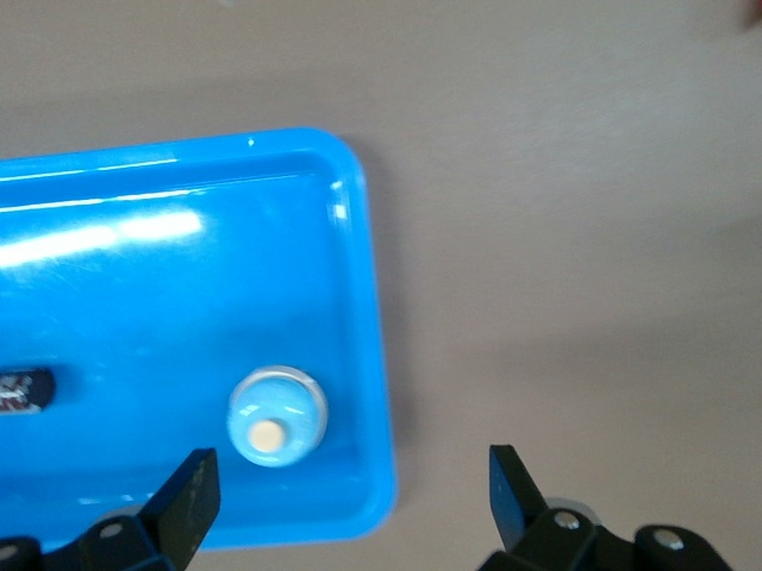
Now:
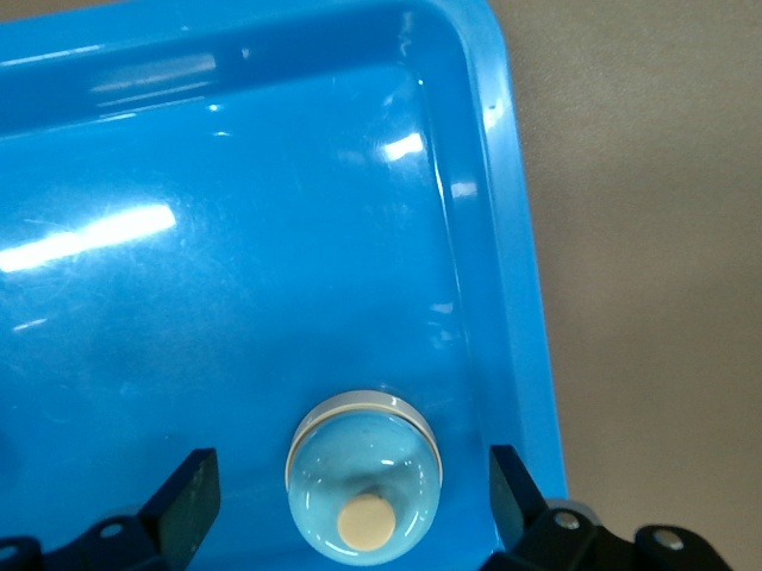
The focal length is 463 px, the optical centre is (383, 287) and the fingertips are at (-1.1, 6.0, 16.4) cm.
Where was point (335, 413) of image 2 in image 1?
[262, 376]
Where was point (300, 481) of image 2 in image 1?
[236, 411]
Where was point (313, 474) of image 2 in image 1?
[244, 408]
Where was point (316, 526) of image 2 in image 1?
[240, 434]
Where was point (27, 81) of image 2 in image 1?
[108, 178]
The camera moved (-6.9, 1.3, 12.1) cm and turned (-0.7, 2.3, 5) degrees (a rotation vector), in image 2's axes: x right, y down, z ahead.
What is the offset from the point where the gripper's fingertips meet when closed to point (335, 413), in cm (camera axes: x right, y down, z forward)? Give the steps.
In image 1: (262, 376)
Lens distortion: small
Without the rotation = (262, 376) rotated by (0.7, -2.3, -5) degrees = (250, 382)
Disparity in x = 250 - 335 = -85 px
Pixels from centre = 250 - 383 = -133 px
Depth = (focal length · move right - pixels from centre · move ahead) / disparity = (463 · (-6.9) - (-133) · 12.1) / (-85) = (-3194.7 - (-1609.3)) / (-85) = -1585.4 / (-85) = 18.7 cm
Right of the camera = (x - centre x) · depth / focal length = (335 - 383) · 18.7 / 463 = -1.9 cm
Down from the camera = (y - centre y) · depth / focal length = (413 - 287) · 18.7 / 463 = 5.1 cm
From the fingertips = (right, down, depth) - fingertips = (-1.9, 5.1, 18.7) - (-1.1, 6.0, 16.4) = (-0.8, -0.9, 2.3) cm
Would the fingertips close on that exact spot? no
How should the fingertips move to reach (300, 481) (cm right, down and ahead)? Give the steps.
In image 1: (236, 411)
Lens distortion: small
Without the rotation = (236, 411) rotated by (0.7, -2.3, -5) degrees = (227, 420)
Disparity in x = 227 - 300 = -73 px
Pixels from centre = 227 - 383 = -156 px
Depth = (focal length · move right - pixels from centre · move ahead) / disparity = (463 · (-6.9) - (-156) · 12.1) / (-73) = (-3194.7 - (-1887.6)) / (-73) = -1307.1 / (-73) = 17.9 cm
Right of the camera = (x - centre x) · depth / focal length = (300 - 383) · 17.9 / 463 = -3.2 cm
Down from the camera = (y - centre y) · depth / focal length = (481 - 287) · 17.9 / 463 = 7.5 cm
From the fingertips = (right, down, depth) - fingertips = (-3.2, 7.5, 17.9) - (-1.1, 6.0, 16.4) = (-2.1, 1.5, 1.5) cm
Would the fingertips close on that exact spot? maybe
